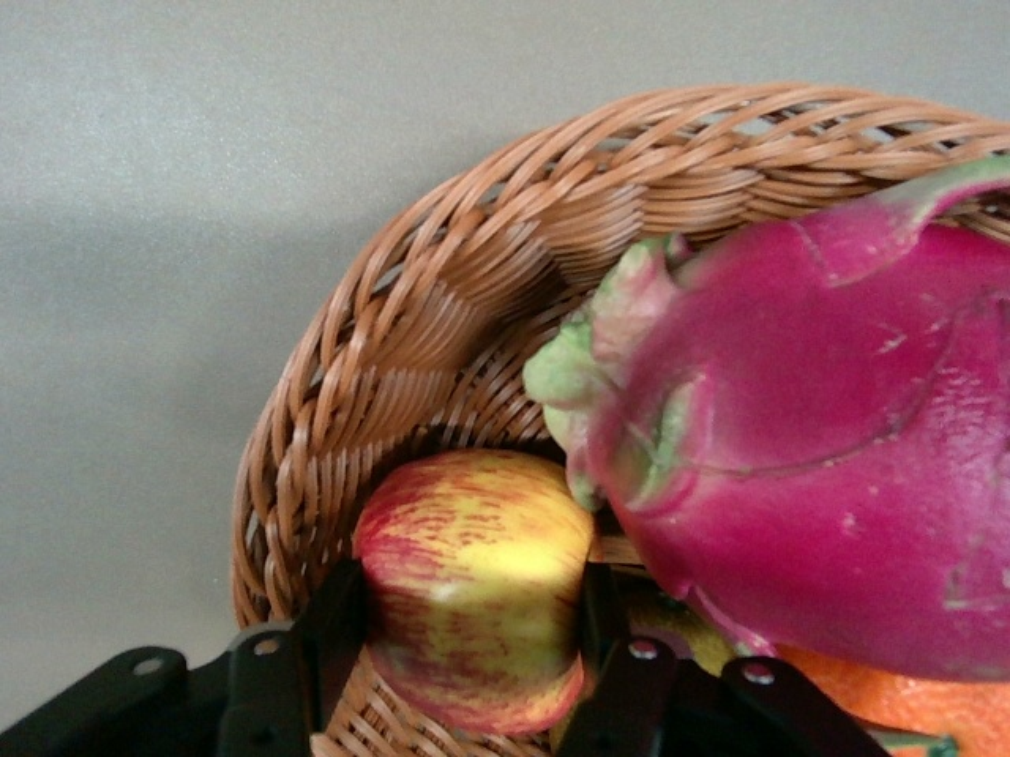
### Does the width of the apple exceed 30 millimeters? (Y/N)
Y

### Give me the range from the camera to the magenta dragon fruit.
100 millimeters

